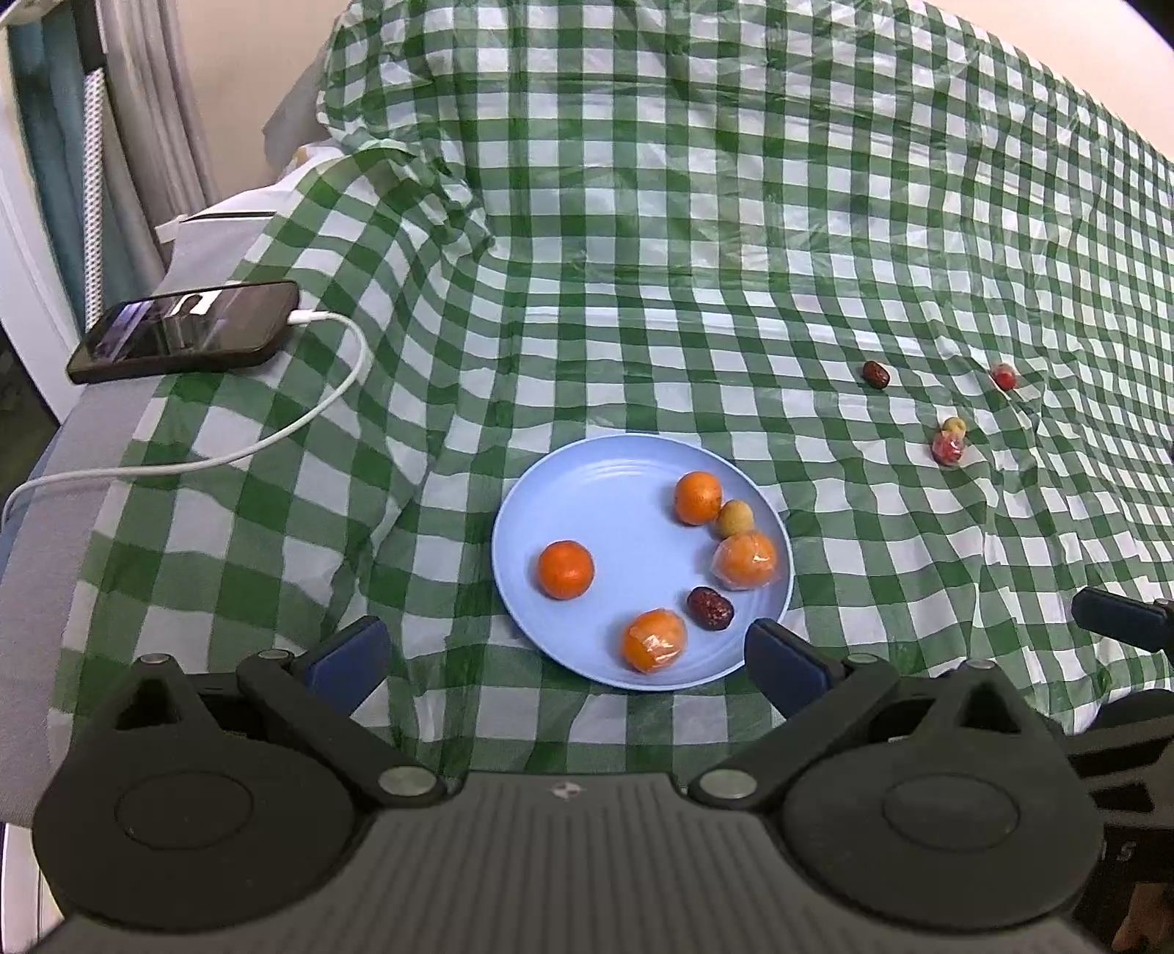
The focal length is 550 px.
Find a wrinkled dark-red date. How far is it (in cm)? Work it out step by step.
Position in the image: (710, 607)
Endpoints: (686, 594), (729, 624)
Size in pixels = sqrt((729 - 686)^2 + (624 - 594)^2) = 52 px
True size ≈ 3.4 cm
Depth = focal length * true size / size in pixels = 550 * 3.4 / 52 = 36.0 cm
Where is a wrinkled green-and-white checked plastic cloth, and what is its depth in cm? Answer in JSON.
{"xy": [661, 257], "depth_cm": 58.9}
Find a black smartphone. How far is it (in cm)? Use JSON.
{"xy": [184, 342], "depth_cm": 25.2}
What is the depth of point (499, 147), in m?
0.523
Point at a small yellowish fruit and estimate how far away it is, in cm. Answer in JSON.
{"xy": [734, 518], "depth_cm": 37.1}
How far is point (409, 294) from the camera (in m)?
0.444
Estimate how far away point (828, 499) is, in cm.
41.0
